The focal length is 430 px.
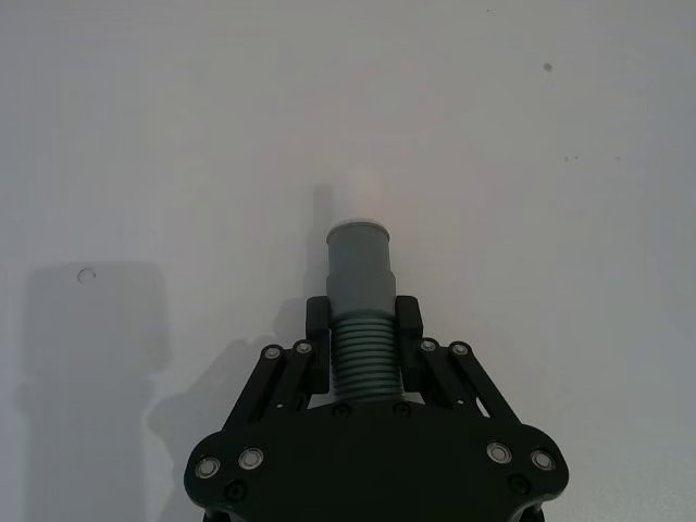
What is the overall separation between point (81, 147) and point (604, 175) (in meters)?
0.268

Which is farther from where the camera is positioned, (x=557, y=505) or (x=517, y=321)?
(x=517, y=321)

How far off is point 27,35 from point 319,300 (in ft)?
0.721

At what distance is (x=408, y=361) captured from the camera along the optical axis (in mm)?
148

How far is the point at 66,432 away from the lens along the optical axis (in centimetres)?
15.6

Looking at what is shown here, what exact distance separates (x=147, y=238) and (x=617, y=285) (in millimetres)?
218

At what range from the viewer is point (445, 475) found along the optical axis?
0.096m

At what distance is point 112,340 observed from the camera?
171 mm

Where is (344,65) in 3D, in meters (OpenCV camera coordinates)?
(-0.002, -0.112, 0.243)

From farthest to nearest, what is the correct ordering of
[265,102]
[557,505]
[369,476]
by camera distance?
1. [265,102]
2. [557,505]
3. [369,476]

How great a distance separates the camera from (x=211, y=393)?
167mm

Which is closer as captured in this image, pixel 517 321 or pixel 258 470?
pixel 258 470

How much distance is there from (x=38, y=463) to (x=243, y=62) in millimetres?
208

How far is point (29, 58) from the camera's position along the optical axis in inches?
8.74

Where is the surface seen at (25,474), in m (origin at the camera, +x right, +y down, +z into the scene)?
(-0.114, 0.075, 0.150)

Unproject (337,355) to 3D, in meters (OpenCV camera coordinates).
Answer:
(-0.003, 0.034, 0.157)

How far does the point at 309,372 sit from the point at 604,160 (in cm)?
20.1

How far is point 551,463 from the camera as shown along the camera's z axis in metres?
0.101

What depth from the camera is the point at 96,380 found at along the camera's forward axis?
0.164 metres

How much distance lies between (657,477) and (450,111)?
19.4cm

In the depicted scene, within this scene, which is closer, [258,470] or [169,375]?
[258,470]

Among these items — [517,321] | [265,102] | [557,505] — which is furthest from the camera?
[265,102]

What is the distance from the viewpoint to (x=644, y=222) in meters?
0.218
